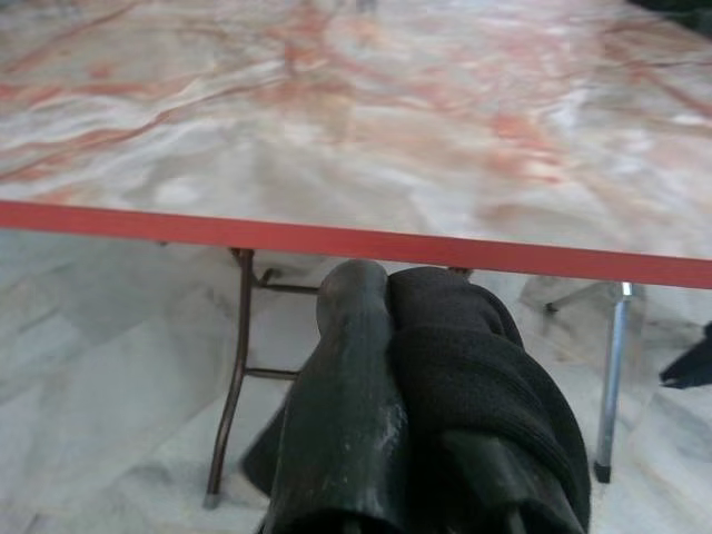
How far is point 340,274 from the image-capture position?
10.6 centimetres

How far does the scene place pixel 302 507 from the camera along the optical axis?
0.07 metres

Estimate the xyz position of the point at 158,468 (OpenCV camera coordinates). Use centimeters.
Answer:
(-38.3, 38.4, 85.5)

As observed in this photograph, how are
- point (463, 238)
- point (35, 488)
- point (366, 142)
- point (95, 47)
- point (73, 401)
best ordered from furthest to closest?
point (73, 401)
point (35, 488)
point (95, 47)
point (366, 142)
point (463, 238)

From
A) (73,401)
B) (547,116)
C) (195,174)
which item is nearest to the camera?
(195,174)

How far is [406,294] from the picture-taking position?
0.10 m

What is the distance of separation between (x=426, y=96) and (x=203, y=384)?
87.0cm

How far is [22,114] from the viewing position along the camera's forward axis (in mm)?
281

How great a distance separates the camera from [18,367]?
40.26 inches

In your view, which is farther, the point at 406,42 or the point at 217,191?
the point at 406,42

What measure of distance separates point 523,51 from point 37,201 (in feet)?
1.43

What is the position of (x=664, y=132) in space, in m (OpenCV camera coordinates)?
(0.208, -0.092, 0.302)

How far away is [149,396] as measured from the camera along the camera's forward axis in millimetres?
971

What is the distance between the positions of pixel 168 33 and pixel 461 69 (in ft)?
0.95

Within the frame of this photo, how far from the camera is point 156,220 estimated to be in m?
0.20

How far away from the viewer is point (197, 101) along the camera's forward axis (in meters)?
0.30

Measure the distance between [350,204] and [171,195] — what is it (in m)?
0.09

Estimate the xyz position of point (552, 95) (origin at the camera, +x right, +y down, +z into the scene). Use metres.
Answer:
(0.153, -0.137, 0.350)

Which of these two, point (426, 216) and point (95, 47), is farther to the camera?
point (95, 47)

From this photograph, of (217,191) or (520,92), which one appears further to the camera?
(520,92)

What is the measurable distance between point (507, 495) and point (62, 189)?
235 mm

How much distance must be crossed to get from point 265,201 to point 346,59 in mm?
235

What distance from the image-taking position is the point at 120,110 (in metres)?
0.29
